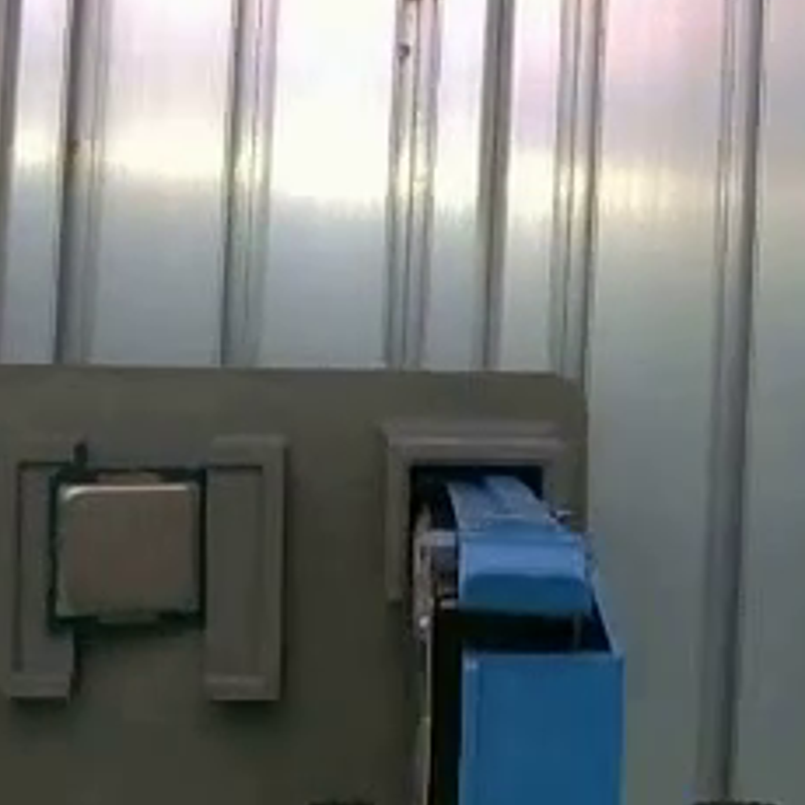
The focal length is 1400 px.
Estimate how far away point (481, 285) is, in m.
0.341
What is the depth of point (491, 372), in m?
0.337
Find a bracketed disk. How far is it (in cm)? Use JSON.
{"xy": [509, 691], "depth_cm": 17.6}
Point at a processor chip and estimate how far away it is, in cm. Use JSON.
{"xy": [124, 544], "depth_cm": 31.7}
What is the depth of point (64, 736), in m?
0.324
